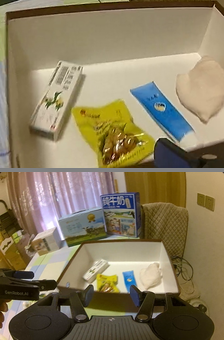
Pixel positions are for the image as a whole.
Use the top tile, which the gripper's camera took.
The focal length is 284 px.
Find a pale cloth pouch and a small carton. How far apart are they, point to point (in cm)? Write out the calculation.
Pale cloth pouch: at (203, 91), depth: about 39.4 cm
Small carton: at (56, 100), depth: about 38.6 cm
Difference in the image plane: about 21.7 cm
Depth difference = 39.4 - 38.6 = 0.8 cm
Total distance = sqrt(difference in the image plane^2 + depth difference^2) = sqrt(21.7^2 + 0.8^2) = 21.7 cm
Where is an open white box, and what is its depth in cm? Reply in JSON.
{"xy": [112, 33], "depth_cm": 43.5}
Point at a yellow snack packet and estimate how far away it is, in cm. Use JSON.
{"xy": [113, 133], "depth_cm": 36.1}
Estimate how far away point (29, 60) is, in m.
0.45
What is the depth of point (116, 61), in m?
0.48
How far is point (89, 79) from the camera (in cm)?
45.1
